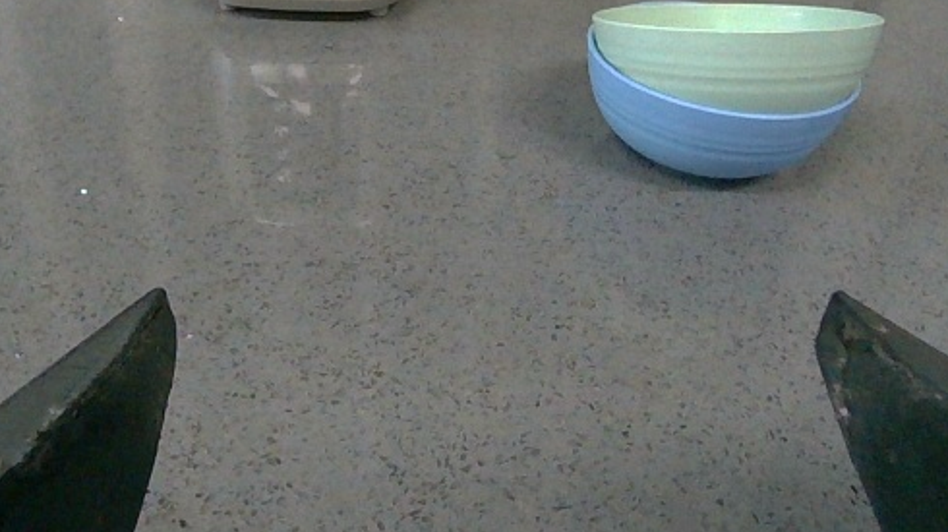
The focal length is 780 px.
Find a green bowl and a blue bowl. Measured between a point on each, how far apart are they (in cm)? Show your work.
Green bowl: pixel (730, 57), depth ≈ 34.3 cm
Blue bowl: pixel (685, 136), depth ≈ 36.2 cm
Gap in the image plane ≈ 3.7 cm
Depth gap = 36.2 - 34.3 = 1.9 cm
Distance = √(gap in the image plane² + depth gap²) = √(3.7² + 1.9²) = 4.2 cm
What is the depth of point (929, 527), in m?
0.082
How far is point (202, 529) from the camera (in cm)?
22.8
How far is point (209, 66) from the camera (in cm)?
48.5
